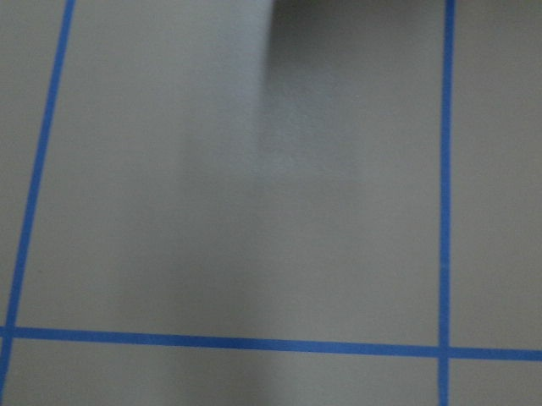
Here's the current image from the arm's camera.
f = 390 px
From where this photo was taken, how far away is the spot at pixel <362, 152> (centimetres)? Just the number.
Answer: 38.6
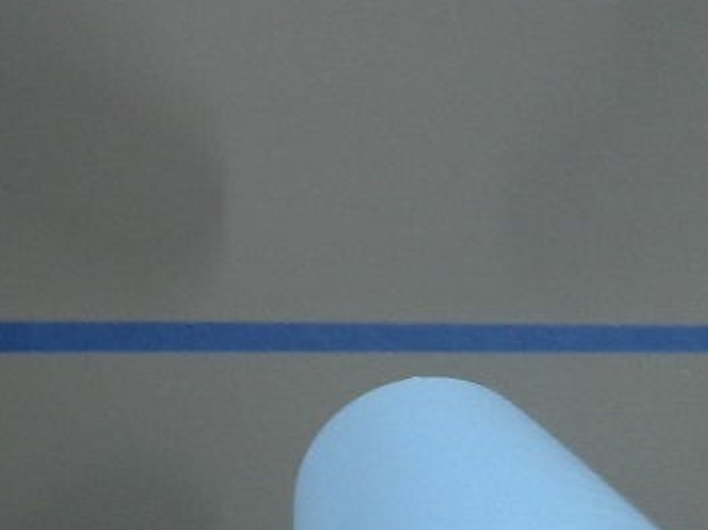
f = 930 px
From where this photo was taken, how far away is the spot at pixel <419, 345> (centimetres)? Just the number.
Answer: 31.6
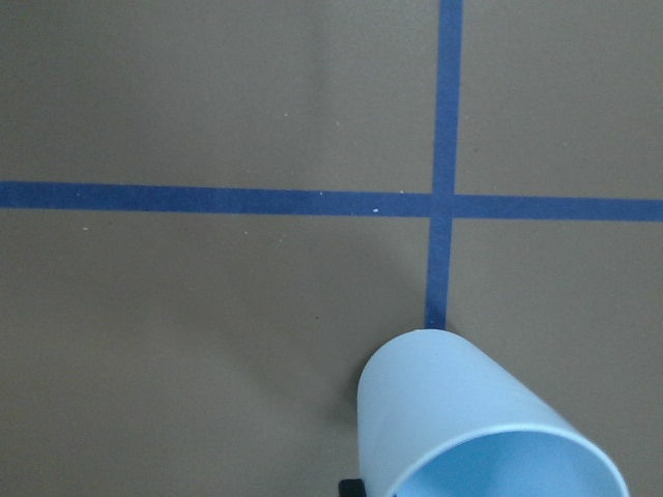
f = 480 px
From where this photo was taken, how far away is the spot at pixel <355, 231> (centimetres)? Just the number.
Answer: 19.9
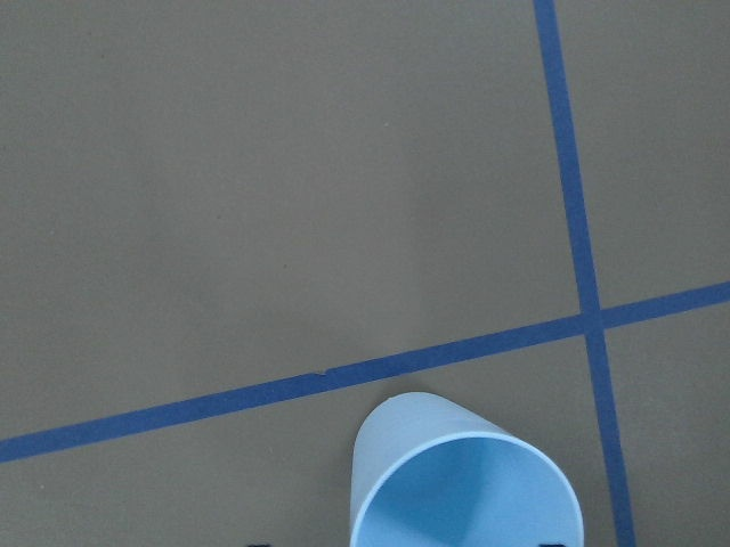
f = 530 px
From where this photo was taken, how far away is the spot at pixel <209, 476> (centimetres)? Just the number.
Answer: 23.8
